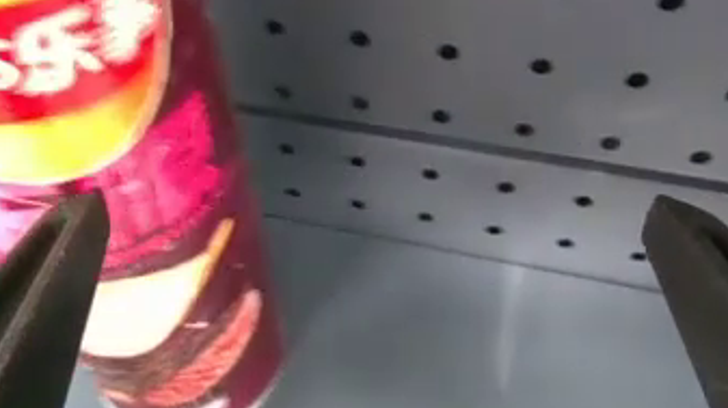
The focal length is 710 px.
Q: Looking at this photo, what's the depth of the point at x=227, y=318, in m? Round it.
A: approx. 0.20 m
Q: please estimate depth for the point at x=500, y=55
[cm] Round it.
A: approx. 21 cm
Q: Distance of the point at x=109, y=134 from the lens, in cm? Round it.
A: approx. 13 cm
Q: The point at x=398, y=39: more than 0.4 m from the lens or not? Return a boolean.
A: false
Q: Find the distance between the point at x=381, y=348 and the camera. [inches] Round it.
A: approx. 11 in
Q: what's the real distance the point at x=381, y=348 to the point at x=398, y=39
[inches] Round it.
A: approx. 5 in
